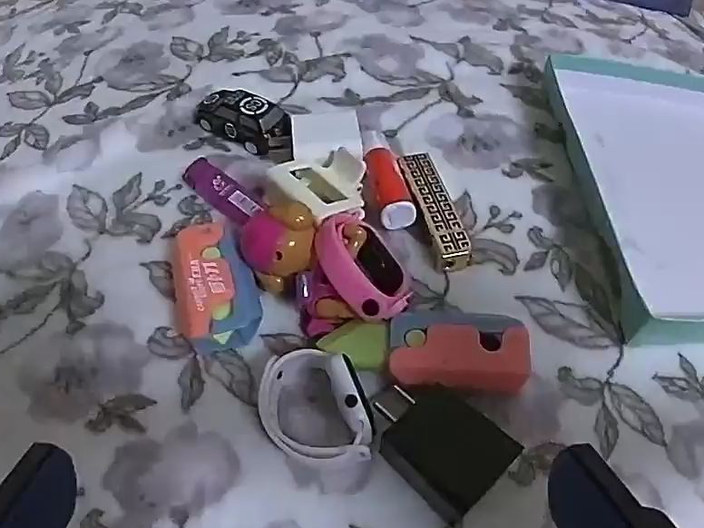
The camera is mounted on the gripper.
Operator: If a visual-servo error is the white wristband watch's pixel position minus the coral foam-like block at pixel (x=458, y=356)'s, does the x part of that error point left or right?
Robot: left
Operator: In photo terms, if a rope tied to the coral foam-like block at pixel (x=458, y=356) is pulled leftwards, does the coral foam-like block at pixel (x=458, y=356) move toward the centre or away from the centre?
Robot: toward the centre
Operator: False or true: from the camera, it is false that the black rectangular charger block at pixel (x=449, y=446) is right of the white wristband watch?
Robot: false
